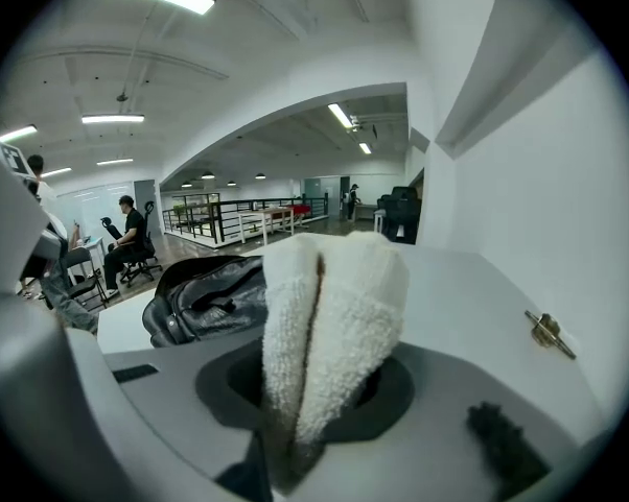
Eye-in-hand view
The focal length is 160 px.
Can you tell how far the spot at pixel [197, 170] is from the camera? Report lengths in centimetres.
around 417.7 cm
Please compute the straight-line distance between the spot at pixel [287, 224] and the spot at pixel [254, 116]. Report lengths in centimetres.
around 325.9 cm
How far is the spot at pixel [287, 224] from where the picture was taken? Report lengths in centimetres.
around 479.3 cm
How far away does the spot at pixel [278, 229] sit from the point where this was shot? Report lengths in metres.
around 4.697 m
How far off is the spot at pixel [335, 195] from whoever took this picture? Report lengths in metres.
around 5.205 m
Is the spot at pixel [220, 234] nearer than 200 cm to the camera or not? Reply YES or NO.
NO
